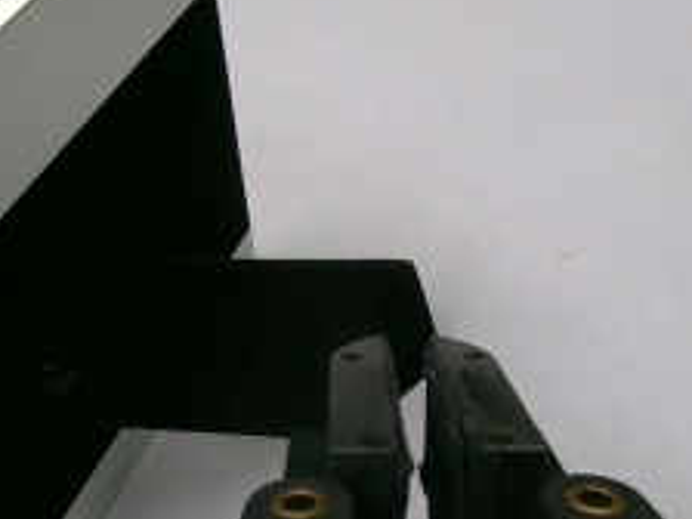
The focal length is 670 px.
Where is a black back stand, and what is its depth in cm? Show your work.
Location: (208, 347)
Opposite edges: (210, 261), (210, 430)
Apparent size = 430 - 261 = 169 px
Actual size ≈ 4.4 cm
Depth = focal length * actual size / apparent size = 670 * 4.4 / 169 = 17.4 cm
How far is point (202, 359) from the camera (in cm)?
17.1
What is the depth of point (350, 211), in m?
0.292
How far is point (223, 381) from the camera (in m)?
0.174
